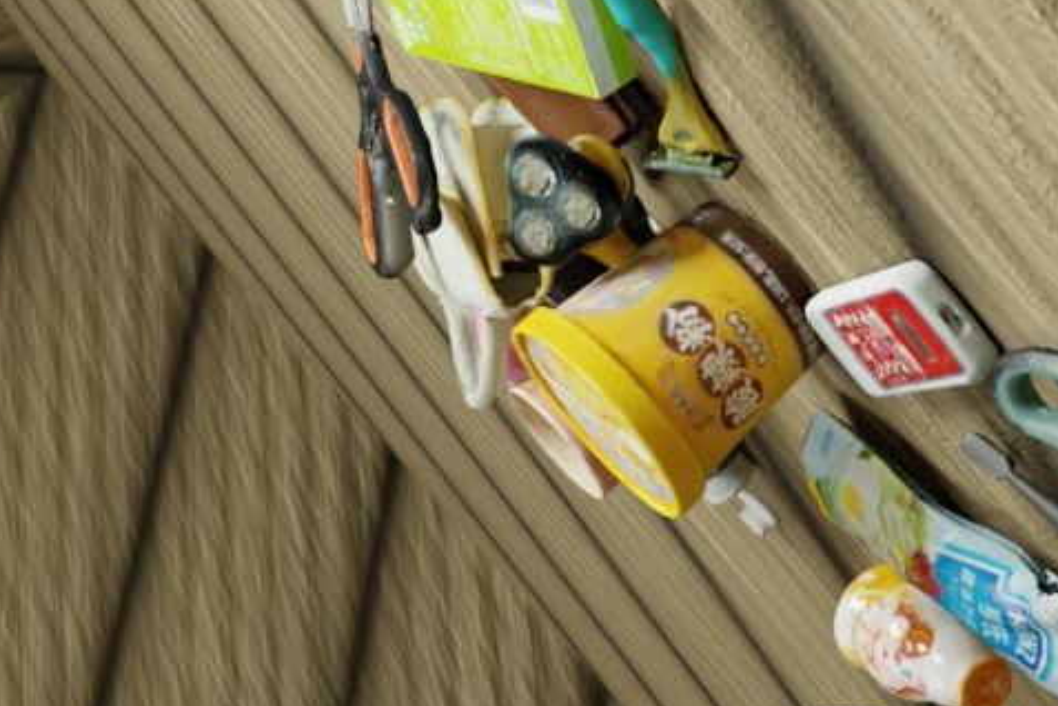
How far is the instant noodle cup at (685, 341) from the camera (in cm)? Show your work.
Endpoints: (579, 439), (803, 275)
Actual size ≈ 13.2 cm
Size in pixels = √((803 - 579)² + (439 - 275)²) = 278 px
Focal length ≈ 2040 px
Distance from the camera = focal length × actual size / size in pixels = 2040 × 13.2 / 278 = 96.9 cm
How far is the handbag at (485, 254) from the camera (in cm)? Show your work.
Endpoints: (479, 102), (477, 410)
Actual size ≈ 17.3 cm
Size in pixels = √((479 - 477)² + (410 - 102)²) = 308 px
Distance from the camera = focal length × actual size / size in pixels = 2040 × 17.3 / 308 = 114.6 cm
